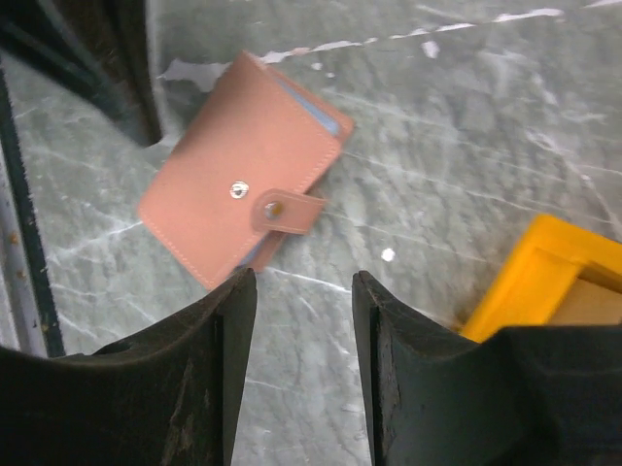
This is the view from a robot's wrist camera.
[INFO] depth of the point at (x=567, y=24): 188 mm
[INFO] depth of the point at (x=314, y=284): 228 mm
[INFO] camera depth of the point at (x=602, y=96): 191 mm
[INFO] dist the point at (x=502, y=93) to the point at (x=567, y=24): 43 mm
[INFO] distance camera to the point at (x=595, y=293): 195 mm
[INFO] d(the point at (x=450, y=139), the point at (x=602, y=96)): 76 mm
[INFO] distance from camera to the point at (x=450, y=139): 204 mm
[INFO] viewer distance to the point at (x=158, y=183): 206 mm
